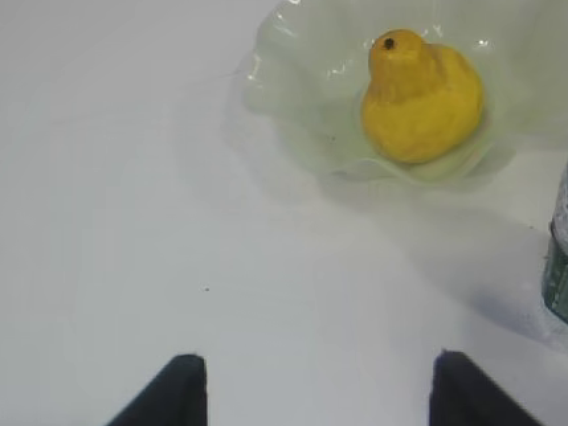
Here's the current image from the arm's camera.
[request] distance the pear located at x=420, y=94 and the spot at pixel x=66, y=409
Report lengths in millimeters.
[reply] 268
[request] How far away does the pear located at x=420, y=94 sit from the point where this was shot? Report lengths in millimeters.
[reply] 371
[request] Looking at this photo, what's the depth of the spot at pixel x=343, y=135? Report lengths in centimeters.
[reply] 44
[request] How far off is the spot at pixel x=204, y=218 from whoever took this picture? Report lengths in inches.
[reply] 17
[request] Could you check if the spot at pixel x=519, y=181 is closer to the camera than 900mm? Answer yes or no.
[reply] Yes.
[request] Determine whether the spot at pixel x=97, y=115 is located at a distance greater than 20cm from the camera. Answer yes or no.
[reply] Yes.
